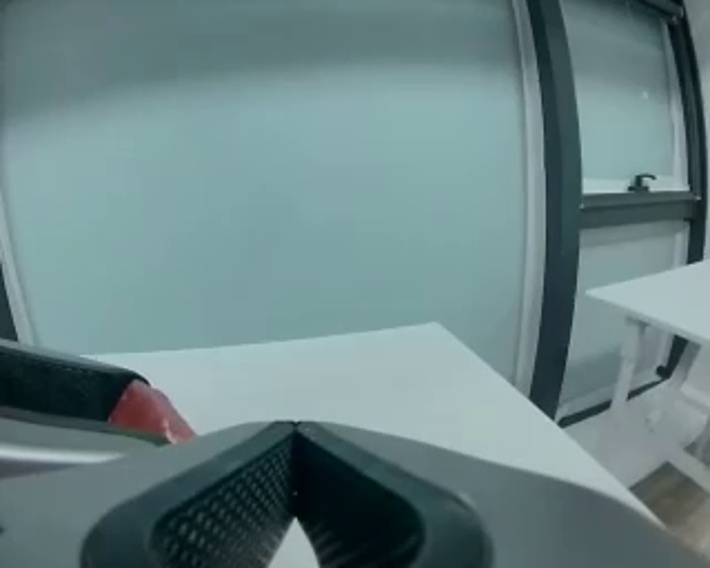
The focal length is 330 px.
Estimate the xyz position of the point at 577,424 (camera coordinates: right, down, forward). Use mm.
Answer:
(902, 559, 1225)

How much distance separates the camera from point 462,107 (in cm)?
85.6

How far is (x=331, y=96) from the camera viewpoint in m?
0.768

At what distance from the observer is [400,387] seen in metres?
0.404

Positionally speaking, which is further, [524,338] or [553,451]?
[524,338]

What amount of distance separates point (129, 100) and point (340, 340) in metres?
0.765

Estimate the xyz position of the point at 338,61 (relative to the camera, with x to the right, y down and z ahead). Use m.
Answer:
(-0.024, -0.558, 0.749)

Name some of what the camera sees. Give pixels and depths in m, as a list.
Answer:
- meat (151, 407): 0.112 m

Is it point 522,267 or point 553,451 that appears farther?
point 522,267

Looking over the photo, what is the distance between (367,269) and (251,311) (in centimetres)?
32.8

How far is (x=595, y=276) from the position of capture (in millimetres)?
1118

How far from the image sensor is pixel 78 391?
11.6cm

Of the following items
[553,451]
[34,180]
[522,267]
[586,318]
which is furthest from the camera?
[586,318]

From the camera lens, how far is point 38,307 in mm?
703

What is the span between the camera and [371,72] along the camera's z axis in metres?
0.775

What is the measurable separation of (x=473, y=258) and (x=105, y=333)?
3.526ft

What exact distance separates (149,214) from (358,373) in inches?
26.08

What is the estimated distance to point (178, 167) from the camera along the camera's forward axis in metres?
0.720
